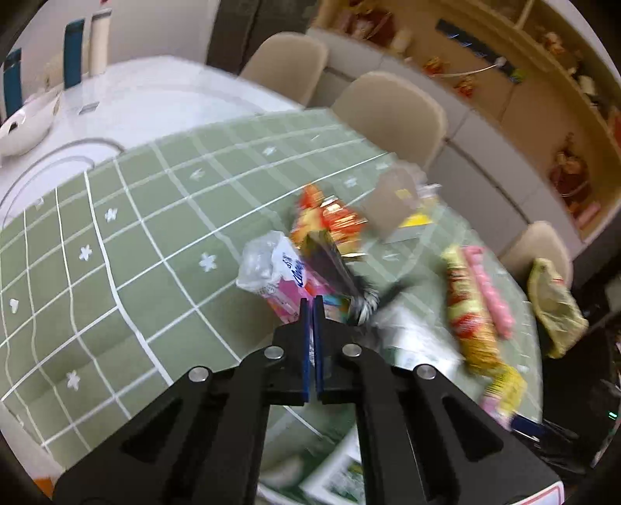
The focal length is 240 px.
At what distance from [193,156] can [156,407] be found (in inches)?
9.77

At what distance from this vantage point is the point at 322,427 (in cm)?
12.4

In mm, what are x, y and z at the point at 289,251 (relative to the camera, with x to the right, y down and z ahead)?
(-11, 2, 144)

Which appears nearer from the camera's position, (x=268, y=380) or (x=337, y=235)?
(x=268, y=380)

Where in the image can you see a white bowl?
[27, 124]

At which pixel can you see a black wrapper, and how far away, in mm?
(333, 267), 150 mm

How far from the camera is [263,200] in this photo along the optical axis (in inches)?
8.81

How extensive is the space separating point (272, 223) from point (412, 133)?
0.747 m

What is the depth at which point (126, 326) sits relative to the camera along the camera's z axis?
0.384 feet

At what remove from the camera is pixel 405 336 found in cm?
14.6

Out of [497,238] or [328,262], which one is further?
[497,238]

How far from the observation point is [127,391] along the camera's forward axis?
0.094m

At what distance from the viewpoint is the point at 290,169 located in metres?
0.266

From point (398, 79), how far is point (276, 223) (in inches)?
32.34

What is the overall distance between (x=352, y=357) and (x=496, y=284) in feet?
1.186

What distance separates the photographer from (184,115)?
28.1 centimetres

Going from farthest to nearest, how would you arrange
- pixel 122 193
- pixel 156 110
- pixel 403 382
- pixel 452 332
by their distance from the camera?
pixel 156 110 → pixel 452 332 → pixel 122 193 → pixel 403 382

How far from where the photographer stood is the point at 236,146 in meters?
0.262

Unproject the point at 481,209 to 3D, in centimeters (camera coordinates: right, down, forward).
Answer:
(75.9, -16.8, 82.8)
